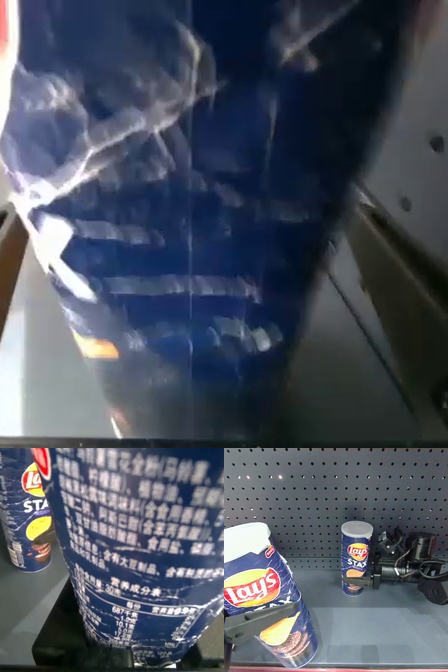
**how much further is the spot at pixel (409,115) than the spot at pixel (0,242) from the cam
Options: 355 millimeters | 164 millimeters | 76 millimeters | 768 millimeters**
76 millimeters

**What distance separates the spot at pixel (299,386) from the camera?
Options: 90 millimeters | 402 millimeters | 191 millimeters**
191 millimeters

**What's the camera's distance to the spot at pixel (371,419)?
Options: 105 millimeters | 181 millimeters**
181 millimeters

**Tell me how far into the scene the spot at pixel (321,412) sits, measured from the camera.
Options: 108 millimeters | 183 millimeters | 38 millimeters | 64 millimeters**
183 millimeters

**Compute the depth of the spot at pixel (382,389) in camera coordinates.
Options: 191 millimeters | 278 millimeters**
191 millimeters

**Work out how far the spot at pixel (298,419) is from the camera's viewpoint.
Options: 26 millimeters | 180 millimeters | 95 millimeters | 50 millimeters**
180 millimeters

